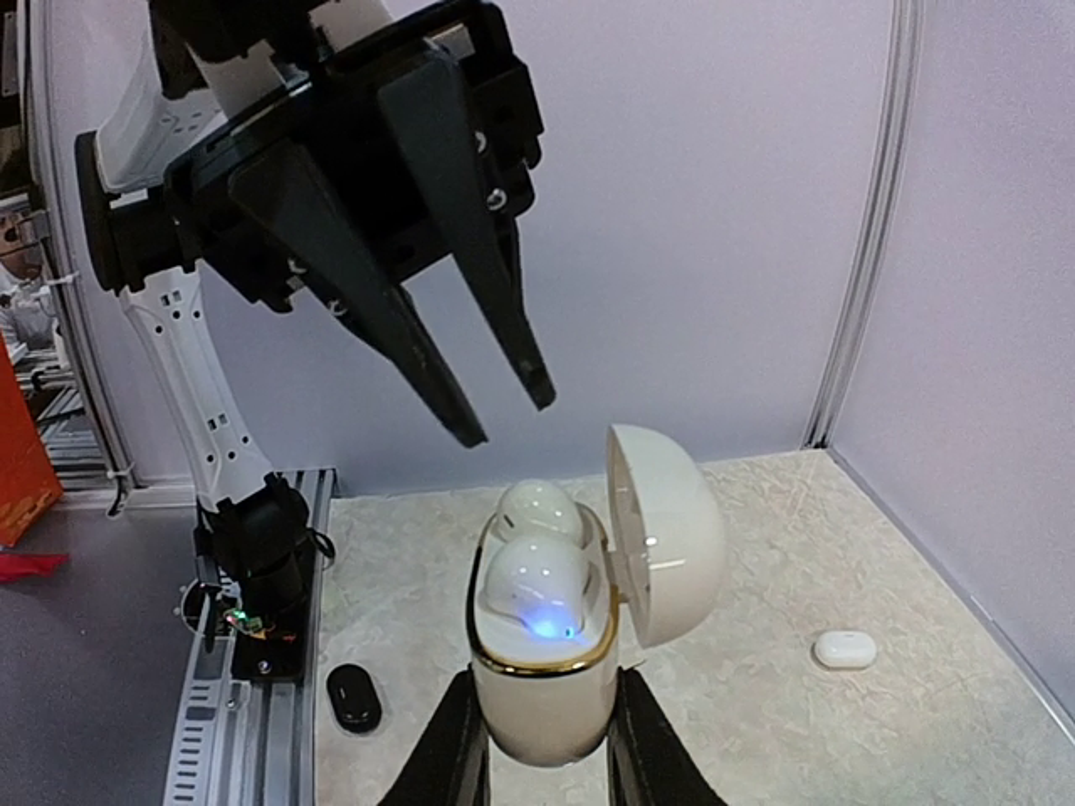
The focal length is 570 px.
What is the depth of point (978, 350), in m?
0.545
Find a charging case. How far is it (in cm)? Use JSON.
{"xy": [546, 689], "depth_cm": 6.8}
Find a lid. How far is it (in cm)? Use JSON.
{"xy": [665, 512], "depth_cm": 8.5}
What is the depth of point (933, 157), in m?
0.565
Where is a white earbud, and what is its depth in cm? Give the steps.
Position in the image: (534, 578)
Endpoints: (486, 580), (583, 590)
Span in the image = √((583 - 486)² + (590 - 580)²) = 98 px
Actual span ≈ 1.4 cm
Depth = focal length · actual span / span in the image = 570 · 1.4 / 98 = 8.1 cm
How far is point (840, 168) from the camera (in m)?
0.640
